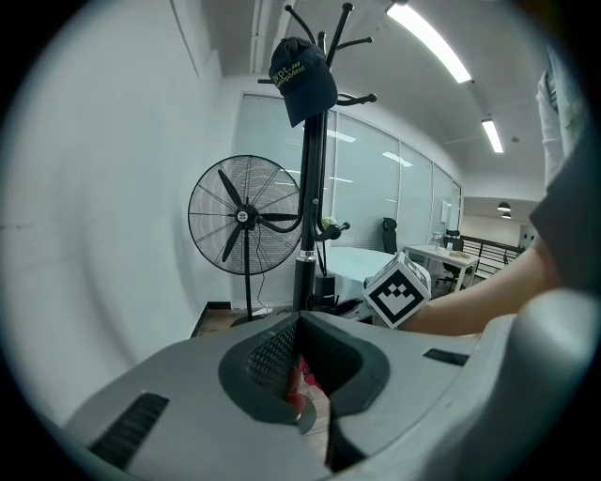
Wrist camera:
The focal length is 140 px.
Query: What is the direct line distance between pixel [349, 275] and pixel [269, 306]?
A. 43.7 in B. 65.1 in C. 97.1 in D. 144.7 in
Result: A. 43.7 in
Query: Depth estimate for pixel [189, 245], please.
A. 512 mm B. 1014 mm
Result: B. 1014 mm
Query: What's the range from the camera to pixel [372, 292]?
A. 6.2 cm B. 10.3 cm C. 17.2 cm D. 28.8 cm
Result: C. 17.2 cm
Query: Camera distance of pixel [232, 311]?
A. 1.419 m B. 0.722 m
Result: A. 1.419 m
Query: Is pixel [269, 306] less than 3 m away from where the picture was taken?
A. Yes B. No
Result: A. Yes
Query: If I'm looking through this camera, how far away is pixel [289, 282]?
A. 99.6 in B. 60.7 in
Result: B. 60.7 in
